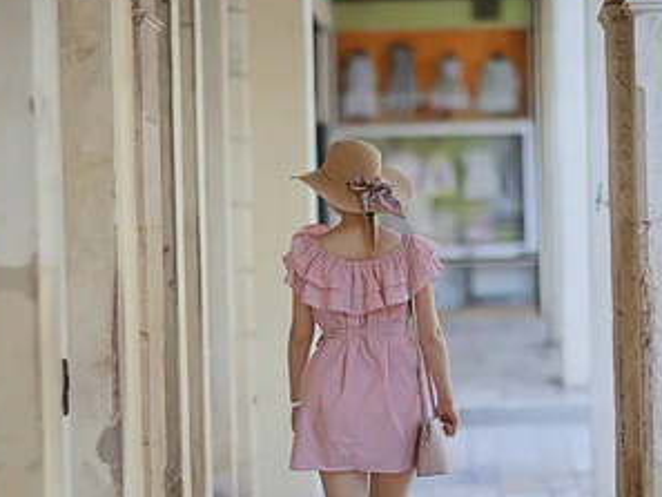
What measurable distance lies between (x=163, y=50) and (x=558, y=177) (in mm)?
7122

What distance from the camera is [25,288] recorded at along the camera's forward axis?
3.74 meters

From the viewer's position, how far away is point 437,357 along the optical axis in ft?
17.8

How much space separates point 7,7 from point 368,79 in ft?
44.5

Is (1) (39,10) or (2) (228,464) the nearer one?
(1) (39,10)

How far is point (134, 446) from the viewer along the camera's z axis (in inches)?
180

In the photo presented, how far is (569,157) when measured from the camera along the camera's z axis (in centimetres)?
1210

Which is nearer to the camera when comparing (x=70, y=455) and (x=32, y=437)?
(x=32, y=437)

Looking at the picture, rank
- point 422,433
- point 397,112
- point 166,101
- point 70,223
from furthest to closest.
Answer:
point 397,112 → point 166,101 → point 422,433 → point 70,223

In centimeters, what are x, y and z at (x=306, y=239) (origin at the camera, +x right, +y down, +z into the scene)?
(-7, -2, 541)

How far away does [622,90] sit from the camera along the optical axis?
4.86m

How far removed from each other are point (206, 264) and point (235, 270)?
534mm

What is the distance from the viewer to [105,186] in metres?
4.44

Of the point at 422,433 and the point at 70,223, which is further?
the point at 422,433

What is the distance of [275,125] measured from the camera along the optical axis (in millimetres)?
8100

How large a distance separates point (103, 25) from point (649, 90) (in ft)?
4.37

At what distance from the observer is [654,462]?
15.4 feet

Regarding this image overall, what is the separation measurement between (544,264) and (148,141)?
1159 cm

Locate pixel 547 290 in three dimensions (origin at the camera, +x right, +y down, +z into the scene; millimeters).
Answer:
(1795, 351, 16101)

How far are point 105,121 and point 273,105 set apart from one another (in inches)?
145

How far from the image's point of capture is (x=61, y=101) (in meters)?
4.45

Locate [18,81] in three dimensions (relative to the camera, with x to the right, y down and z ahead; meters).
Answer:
(-0.60, -0.32, 3.73)

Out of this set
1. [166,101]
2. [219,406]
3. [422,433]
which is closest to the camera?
[422,433]
